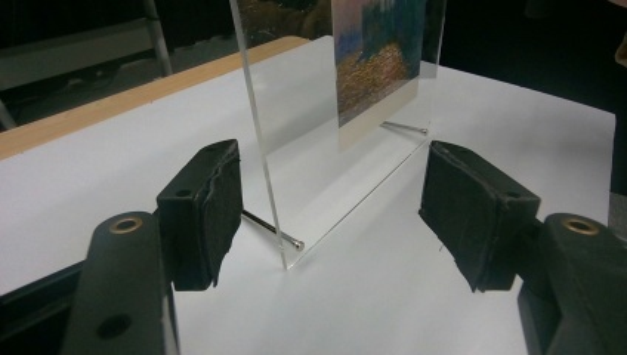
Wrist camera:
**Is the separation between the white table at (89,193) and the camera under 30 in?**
yes

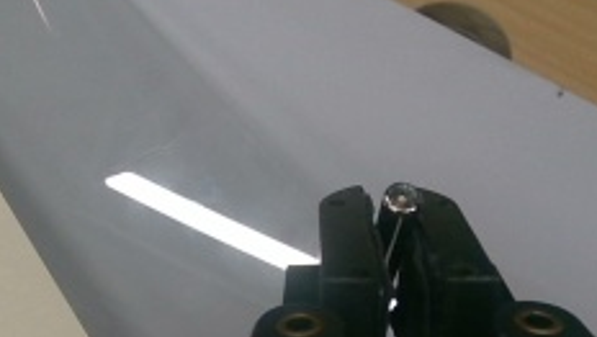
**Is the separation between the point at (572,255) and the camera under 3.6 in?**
no

